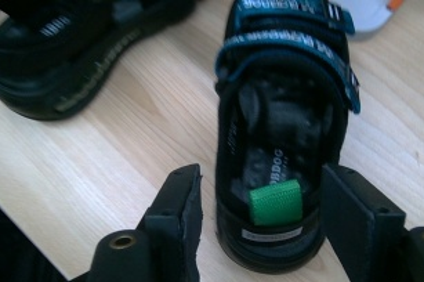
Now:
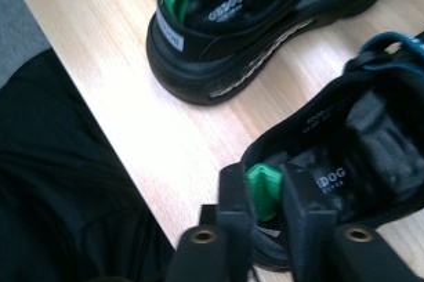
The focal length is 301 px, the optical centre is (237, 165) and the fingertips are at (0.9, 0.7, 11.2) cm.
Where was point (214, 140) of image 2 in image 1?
[74, 150]
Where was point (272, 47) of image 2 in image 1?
[109, 58]
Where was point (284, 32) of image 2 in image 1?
[116, 44]
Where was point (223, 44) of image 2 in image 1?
[37, 59]
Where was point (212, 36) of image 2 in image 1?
[15, 51]
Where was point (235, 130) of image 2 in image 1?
[91, 138]
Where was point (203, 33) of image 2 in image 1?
[6, 49]
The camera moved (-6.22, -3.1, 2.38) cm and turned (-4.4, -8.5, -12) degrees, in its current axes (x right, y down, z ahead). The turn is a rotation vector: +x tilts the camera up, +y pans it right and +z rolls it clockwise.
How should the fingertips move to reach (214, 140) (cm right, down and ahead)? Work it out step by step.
Match in image 1: (74, 150)
Lens distortion: small
Corrected for the turn = (74, 150) rotated by (4.4, 8.5, 12) degrees = (135, 101)
Disparity in x = 135 − 214 = -79 px
Pixels from centre = 135 − 237 = -102 px
Depth = (focal length × move right − pixels from centre × move ahead) ÷ disparity = (301 × (-6.22) − (-102) × 2.38) ÷ (-79) = (-1872.22 − (-242.76)) ÷ (-79) = -1629.46 ÷ (-79) = 20.6 cm
Right of the camera = (x − centre x) × depth ÷ focal length = (214 − 237) × 20.6 ÷ 301 = -1.6 cm
Down from the camera = (y − centre y) × depth ÷ focal length = (140 − 165) × 20.6 ÷ 301 = -1.7 cm
From the fingertips = (right, down, depth) − fingertips = (-1.6, -1.7, 20.6) − (0.9, 0.7, 11.2) = (-2.5, -2.4, 9.4) cm
Between the fingers? no
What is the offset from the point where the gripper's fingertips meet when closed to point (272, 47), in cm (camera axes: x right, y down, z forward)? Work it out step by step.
Match in image 1: (109, 58)
Lens distortion: small
Corrected for the turn = (109, 58) rotated by (4.4, 8.5, 12) degrees = (182, 17)
Disparity in x = 182 − 272 = -90 px
Pixels from centre = 182 − 237 = -55 px
Depth = (focal length × move right − pixels from centre × move ahead) ÷ disparity = (301 × (-6.22) − (-55) × 2.38) ÷ (-90) = (-1872.22 − (-130.9)) ÷ (-90) = -1741.32 ÷ (-90) = 19.3 cm
Right of the camera = (x − centre x) × depth ÷ focal length = (272 − 237) × 19.3 ÷ 301 = 2.2 cm
Down from the camera = (y − centre y) × depth ÷ focal length = (47 − 165) × 19.3 ÷ 301 = -7.6 cm
From the fingertips = (right, down, depth) − fingertips = (2.2, -7.6, 19.3) − (0.9, 0.7, 11.2) = (1.3, -8.3, 8.1) cm
Between the fingers? no
